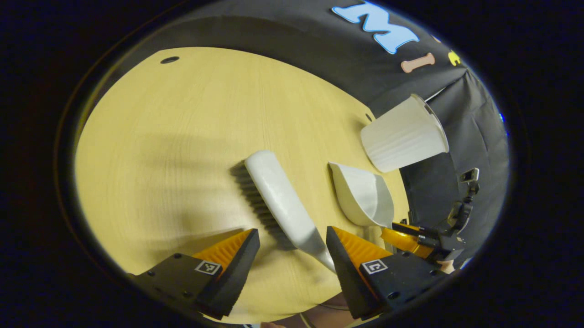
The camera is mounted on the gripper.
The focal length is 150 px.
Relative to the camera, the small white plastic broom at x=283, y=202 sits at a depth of 6.0 inches.
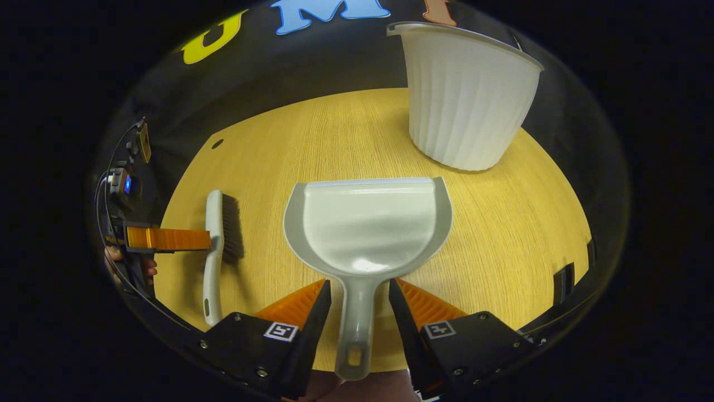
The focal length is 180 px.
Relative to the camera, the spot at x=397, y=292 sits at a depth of 4.8 inches.
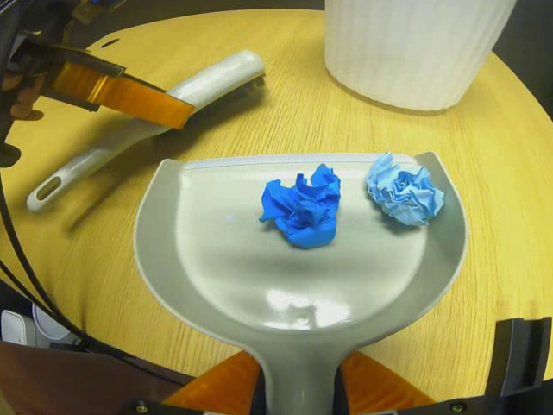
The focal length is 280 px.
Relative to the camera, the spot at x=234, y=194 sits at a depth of 8.0 inches.
